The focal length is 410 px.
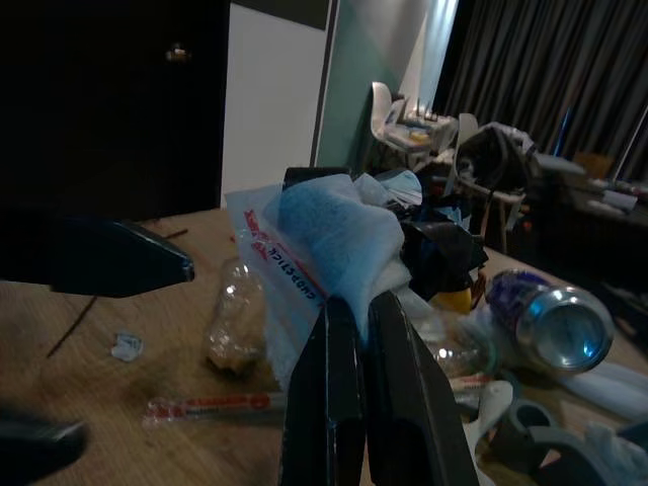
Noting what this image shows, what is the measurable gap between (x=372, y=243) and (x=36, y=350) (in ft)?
0.854

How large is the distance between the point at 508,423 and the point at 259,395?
14.5 centimetres

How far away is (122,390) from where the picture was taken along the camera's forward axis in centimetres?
24.6

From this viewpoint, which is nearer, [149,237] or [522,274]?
[149,237]

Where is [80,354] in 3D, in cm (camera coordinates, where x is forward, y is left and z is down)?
(26.6, 15.7, 7.5)

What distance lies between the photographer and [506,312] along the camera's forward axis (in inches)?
11.90

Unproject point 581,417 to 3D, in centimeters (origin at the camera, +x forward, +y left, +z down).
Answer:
(28.0, -17.6, 12.2)

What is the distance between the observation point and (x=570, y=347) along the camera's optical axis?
26.3 centimetres

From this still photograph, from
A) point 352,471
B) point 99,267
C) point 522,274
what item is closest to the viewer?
point 352,471

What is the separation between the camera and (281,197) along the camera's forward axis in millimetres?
135

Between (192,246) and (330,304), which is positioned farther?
(192,246)

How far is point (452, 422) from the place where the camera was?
6.6cm

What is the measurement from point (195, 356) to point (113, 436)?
72mm

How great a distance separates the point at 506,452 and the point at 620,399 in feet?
0.384

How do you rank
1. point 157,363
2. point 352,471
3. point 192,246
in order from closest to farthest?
point 352,471, point 157,363, point 192,246

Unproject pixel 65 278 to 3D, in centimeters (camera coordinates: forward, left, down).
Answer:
(13.8, 8.7, 1.4)

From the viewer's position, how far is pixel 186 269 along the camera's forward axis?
6.21 inches

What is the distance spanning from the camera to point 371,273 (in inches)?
3.89

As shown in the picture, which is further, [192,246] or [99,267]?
[192,246]

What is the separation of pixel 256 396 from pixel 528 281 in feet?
0.716

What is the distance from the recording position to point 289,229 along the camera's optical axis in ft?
0.430

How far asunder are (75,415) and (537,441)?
0.807 feet

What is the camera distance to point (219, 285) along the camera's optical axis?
0.366 m
